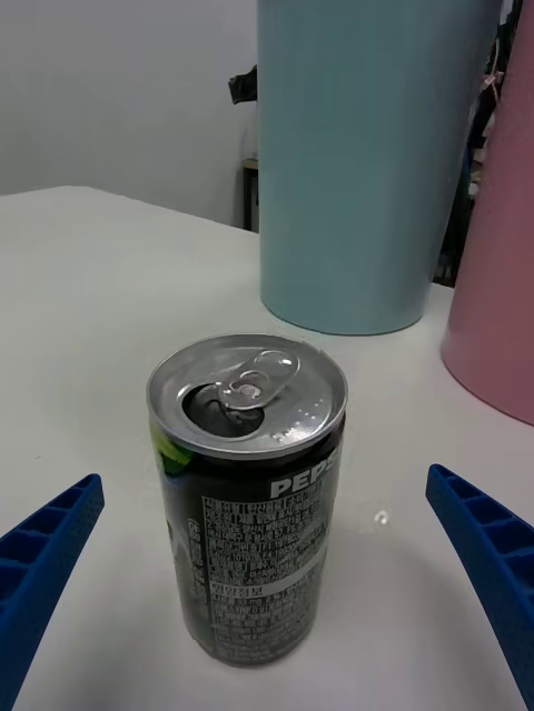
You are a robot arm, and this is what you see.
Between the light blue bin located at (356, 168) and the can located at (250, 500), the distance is 24.2 centimetres.
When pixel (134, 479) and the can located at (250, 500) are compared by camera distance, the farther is pixel (134, 479).
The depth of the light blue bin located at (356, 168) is 27.7 centimetres.
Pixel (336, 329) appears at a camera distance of 34.3 centimetres.
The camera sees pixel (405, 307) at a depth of 34.2 centimetres.
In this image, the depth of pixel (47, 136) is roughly 121.2 centimetres.
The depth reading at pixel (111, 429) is 25.0 centimetres.
